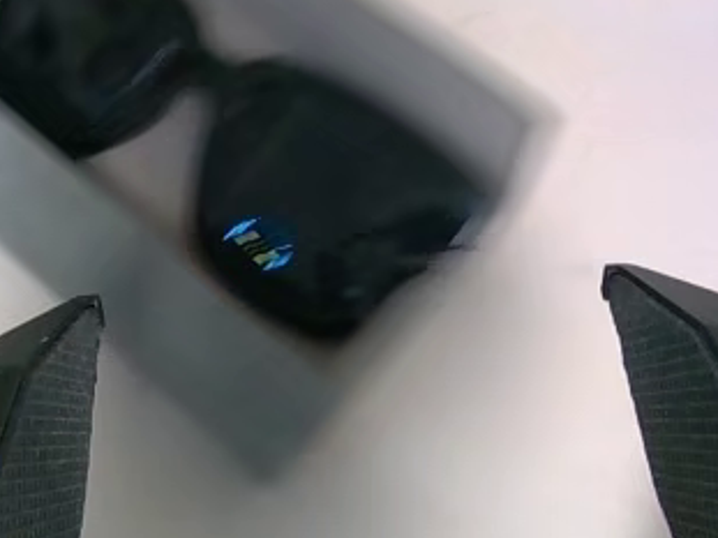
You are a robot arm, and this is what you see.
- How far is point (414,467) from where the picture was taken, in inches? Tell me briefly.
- The estimated depth of point (414,467) from the camera is 8.0 in.
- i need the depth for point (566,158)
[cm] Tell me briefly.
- Point (566,158) has a depth from the camera of 23.8 cm.
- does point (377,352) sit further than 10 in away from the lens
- nope
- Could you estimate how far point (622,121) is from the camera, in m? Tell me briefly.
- Point (622,121) has a depth from the camera of 0.244 m.
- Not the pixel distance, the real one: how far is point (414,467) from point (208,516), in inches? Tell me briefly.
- The distance from point (414,467) to point (208,516) is 1.8 in.
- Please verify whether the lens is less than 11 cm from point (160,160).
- nope
